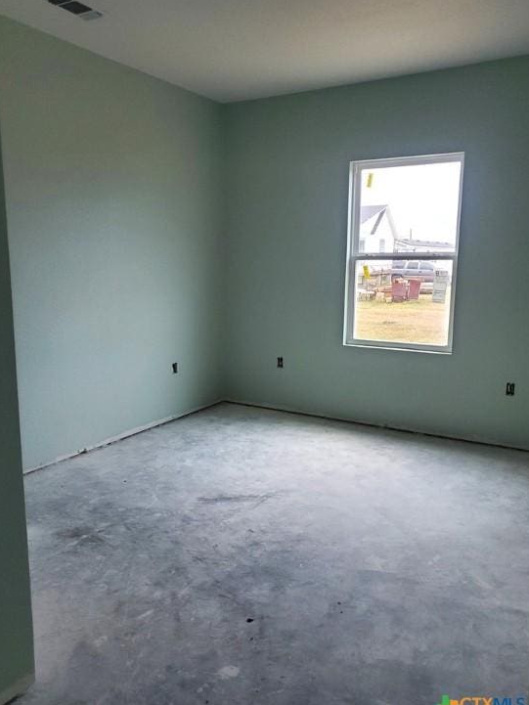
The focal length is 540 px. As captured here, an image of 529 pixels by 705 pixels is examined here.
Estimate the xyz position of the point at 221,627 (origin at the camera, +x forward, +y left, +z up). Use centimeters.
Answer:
(208, 17, -106)

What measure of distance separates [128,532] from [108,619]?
0.70 metres

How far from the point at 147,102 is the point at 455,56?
230cm

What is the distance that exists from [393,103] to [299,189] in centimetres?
102

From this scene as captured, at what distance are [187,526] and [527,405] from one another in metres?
2.75

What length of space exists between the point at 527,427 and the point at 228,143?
361 centimetres

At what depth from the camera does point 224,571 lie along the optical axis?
8.04 ft

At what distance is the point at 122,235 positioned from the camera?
416 centimetres

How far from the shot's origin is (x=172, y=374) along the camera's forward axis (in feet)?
15.8

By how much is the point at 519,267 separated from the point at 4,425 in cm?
370

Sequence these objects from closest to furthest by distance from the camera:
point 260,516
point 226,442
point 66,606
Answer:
point 66,606
point 260,516
point 226,442

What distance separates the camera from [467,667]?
1892mm

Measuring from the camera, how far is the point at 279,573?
2447 millimetres

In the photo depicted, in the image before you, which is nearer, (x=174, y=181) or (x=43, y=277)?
(x=43, y=277)

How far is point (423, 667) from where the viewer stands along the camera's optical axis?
1887 millimetres

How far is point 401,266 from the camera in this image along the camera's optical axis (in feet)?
14.8

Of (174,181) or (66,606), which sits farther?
(174,181)

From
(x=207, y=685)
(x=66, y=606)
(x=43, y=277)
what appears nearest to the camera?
(x=207, y=685)

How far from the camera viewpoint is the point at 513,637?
6.72 feet

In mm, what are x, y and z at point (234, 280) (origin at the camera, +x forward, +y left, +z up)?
(5279, 296, 706)

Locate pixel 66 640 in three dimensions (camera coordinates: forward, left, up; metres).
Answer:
(1.97, 0.73, -1.06)

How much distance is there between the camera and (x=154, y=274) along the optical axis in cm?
449

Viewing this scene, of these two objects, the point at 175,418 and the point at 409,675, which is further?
the point at 175,418
